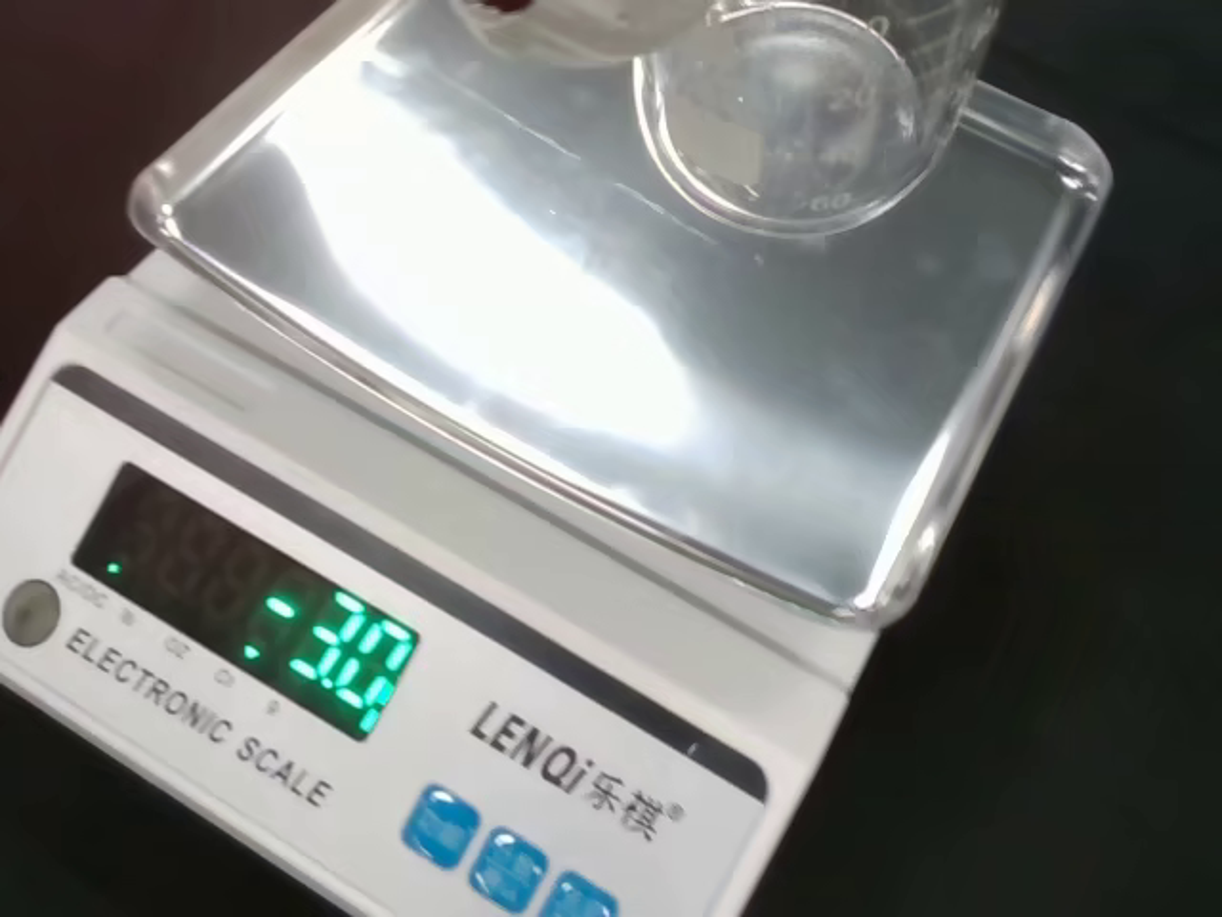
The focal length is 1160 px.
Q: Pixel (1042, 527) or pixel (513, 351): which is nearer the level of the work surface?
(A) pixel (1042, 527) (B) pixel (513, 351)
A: (A)
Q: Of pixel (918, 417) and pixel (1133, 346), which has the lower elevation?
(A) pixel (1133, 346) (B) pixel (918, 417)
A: (A)
